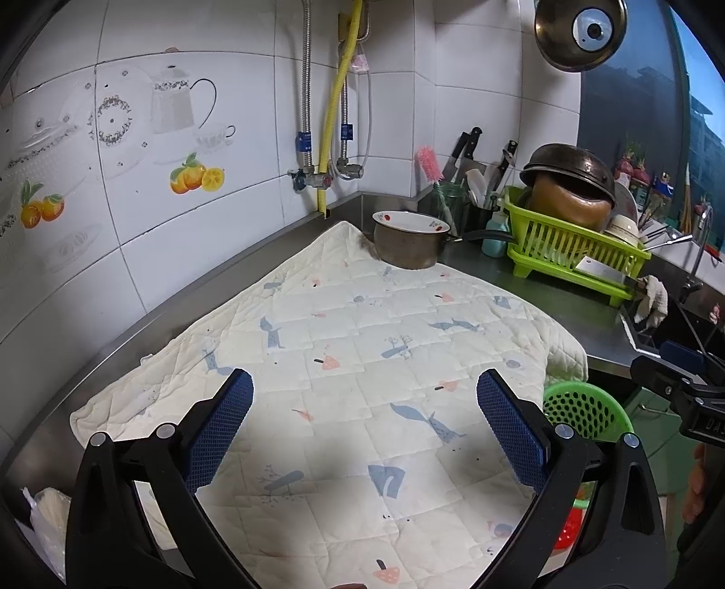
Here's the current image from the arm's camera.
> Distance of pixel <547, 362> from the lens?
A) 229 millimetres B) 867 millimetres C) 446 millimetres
C
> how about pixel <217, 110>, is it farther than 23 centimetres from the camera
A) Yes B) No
A
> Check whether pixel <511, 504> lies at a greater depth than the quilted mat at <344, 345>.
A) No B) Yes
A
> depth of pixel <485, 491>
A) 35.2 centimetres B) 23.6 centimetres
B
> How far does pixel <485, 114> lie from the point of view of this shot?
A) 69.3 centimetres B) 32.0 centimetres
A
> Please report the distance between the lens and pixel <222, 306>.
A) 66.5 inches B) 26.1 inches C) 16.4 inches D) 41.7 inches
C
